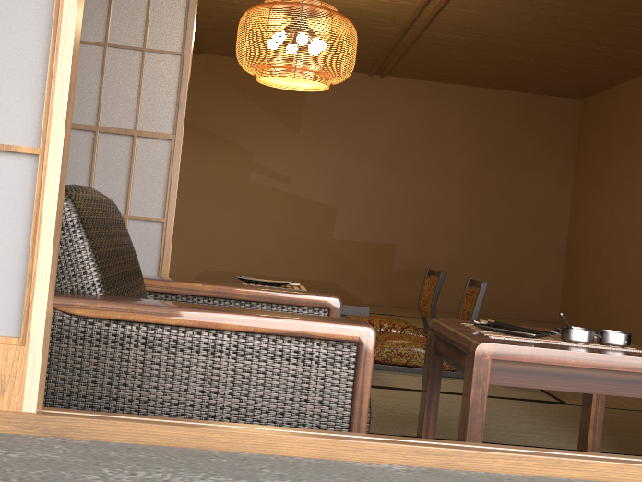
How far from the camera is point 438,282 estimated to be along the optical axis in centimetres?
562

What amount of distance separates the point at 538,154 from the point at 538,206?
572 millimetres

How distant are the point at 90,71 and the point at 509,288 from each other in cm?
682

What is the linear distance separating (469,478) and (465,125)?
8.04 metres

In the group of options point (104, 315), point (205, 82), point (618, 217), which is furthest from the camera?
point (205, 82)

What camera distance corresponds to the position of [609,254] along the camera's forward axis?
794 centimetres

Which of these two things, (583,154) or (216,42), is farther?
(583,154)

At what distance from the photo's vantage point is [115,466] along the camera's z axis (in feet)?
3.62

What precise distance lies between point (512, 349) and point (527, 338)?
0.64 ft

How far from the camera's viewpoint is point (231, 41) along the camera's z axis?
8.01 metres

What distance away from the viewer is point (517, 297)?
9.05m

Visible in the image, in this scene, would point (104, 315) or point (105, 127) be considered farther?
point (105, 127)

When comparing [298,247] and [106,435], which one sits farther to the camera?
[298,247]

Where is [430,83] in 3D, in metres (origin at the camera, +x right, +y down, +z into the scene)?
(1.20, -1.72, 8.94)

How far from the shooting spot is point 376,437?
1.29 m

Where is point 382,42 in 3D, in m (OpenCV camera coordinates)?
(0.56, -1.80, 7.40)

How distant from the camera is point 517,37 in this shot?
6.75 metres

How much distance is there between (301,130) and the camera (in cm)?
884

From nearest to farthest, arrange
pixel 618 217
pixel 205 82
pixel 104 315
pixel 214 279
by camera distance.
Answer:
1. pixel 104 315
2. pixel 214 279
3. pixel 618 217
4. pixel 205 82

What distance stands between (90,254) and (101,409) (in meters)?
0.35

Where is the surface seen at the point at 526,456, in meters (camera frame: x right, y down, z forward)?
(0.32, 0.34, 1.27)

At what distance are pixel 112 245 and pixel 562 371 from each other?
115 centimetres

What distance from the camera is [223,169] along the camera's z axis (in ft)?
28.8
